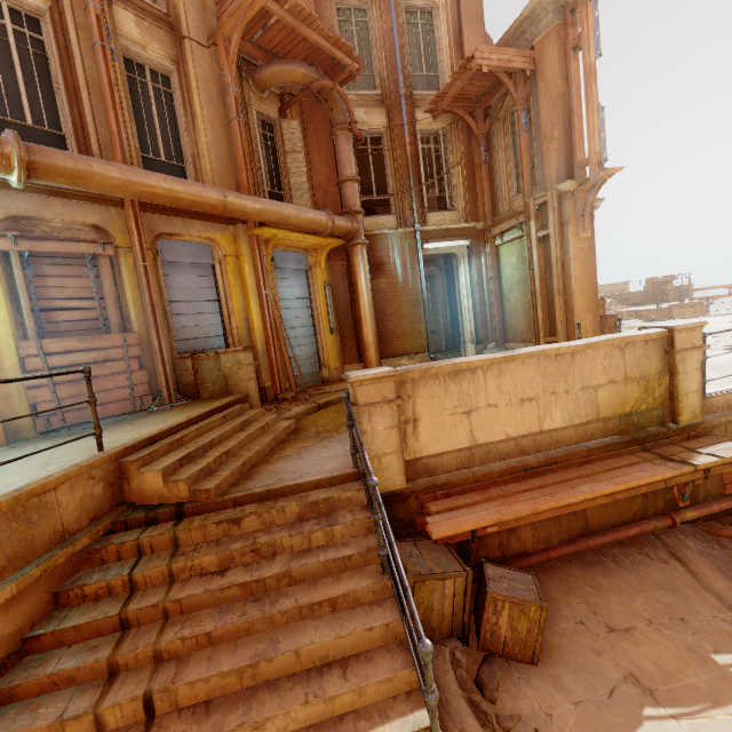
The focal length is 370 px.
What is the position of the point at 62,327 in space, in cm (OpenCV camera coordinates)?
(-526, -66, 634)

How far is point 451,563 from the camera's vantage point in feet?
13.1

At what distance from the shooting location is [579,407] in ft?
17.0

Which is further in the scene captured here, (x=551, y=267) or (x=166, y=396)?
(x=551, y=267)

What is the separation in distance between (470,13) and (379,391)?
1402cm

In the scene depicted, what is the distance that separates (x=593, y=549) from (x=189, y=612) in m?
5.11

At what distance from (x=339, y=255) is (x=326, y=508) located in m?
8.85

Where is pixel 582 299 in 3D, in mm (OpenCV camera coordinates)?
(5728, -1768, 9672)

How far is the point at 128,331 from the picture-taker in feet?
23.2

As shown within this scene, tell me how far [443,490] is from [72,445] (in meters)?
4.97

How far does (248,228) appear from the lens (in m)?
8.83

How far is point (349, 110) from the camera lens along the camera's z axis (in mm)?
10195

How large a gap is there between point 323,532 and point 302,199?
31.5ft

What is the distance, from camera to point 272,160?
34.7 ft

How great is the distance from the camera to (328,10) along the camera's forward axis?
11.0 m

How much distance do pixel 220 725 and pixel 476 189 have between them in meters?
13.7

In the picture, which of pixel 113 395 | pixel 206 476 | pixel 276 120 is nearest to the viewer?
pixel 206 476

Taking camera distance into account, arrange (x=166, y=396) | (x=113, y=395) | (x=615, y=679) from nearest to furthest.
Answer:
(x=615, y=679), (x=113, y=395), (x=166, y=396)

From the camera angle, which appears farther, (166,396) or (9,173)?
(166,396)

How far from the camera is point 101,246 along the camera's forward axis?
6.59m

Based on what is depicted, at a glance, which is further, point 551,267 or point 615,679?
point 551,267

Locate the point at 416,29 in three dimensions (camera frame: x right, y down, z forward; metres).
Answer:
(1.67, -11.06, 12.02)

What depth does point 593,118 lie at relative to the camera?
8570 millimetres
